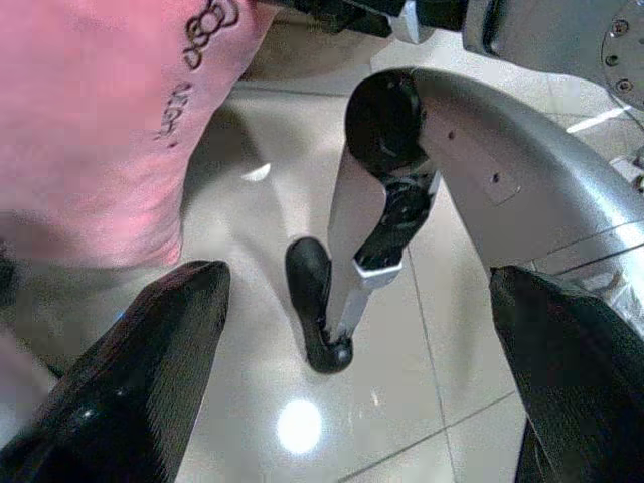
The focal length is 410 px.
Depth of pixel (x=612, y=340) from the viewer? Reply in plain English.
Along the camera's viewing axis, pixel (x=612, y=340) is 2.6in out.
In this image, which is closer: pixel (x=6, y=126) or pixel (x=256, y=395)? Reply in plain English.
Checking pixel (x=6, y=126) against pixel (x=256, y=395), the one with less depth is pixel (x=6, y=126).
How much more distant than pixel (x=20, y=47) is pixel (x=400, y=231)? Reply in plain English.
The front-to-back separation from pixel (x=20, y=47) back to pixel (x=400, y=231) is 7.6in.
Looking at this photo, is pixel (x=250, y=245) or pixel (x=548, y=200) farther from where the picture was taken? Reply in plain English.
Of pixel (x=250, y=245) and pixel (x=548, y=200), the more remote from the camera is pixel (x=250, y=245).
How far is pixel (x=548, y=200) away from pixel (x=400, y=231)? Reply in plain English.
Taking depth into account, pixel (x=548, y=200) and pixel (x=400, y=231) are 7.0in apart.
